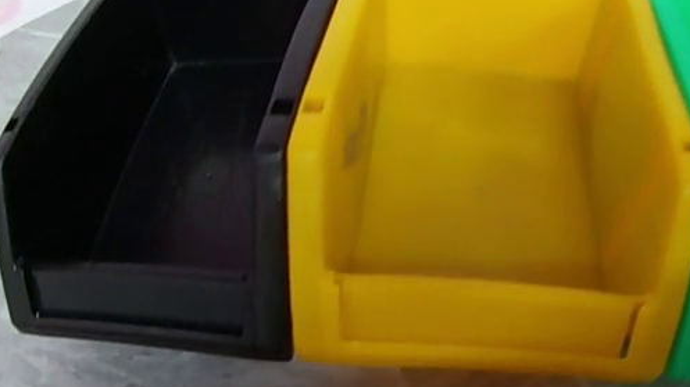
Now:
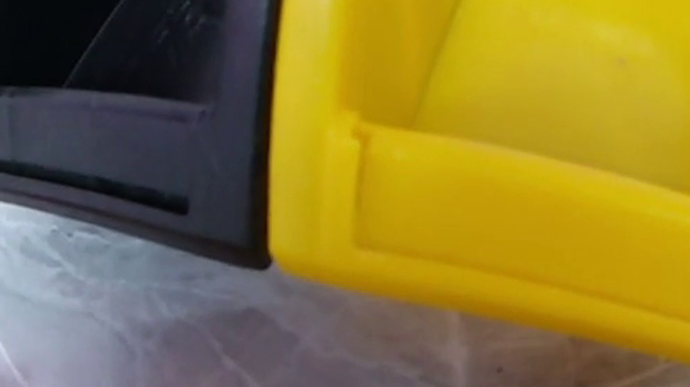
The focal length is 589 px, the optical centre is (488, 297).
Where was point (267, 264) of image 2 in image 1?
[290, 357]
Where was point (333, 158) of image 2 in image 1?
[325, 296]
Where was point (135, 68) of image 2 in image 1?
[148, 234]
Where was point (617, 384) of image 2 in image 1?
out of view
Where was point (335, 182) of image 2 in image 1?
[327, 308]
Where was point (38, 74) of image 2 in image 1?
[76, 242]
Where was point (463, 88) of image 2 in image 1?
[379, 228]
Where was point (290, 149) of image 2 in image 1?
[302, 294]
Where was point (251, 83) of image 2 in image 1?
[275, 262]
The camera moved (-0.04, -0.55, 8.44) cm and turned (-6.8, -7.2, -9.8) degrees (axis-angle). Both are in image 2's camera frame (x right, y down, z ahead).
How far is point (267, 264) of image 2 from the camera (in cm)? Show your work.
Same point in image 1: (290, 357)
Lens distortion: too large to triangulate
Depth by eye ≈ 9.9 cm
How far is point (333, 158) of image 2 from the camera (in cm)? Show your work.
Same point in image 1: (325, 296)
Lens distortion: small
Corrected for the turn = (325, 296) rotated by (6.8, 7.2, 9.8) degrees = (409, 206)
Disparity in x = 409 - 333 = 76 px
Pixels from centre = 409 - 488 = -79 px
Depth = (focal length × move right - pixels from centre × move ahead) / disparity = (589 × (-0.04) - (-79) × 8.44) / 76 = (-23.56 - (-666.76)) / 76 = 643.2 / 76 = 8.5 cm
